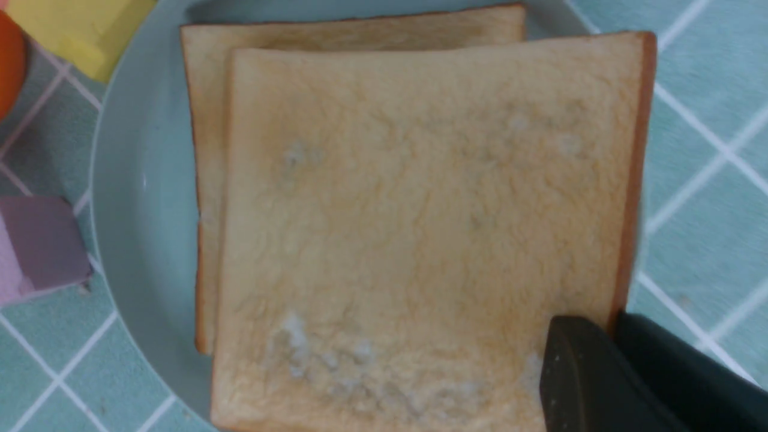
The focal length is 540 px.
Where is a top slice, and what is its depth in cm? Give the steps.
Location: (420, 228)
Edge pixels: (223, 232), (635, 232)
Size in the image = 635 − 223 = 412 px
Physical size ≈ 9.7 cm
Depth = focal length × physical size / size in the image = 540 × 9.7 / 412 = 12.7 cm
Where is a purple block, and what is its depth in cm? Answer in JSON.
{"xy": [35, 246], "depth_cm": 19.8}
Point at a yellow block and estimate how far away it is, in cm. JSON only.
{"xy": [78, 30], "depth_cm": 18.4}
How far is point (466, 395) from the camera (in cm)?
12.5
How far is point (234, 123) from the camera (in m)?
0.137
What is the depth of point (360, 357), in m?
0.130
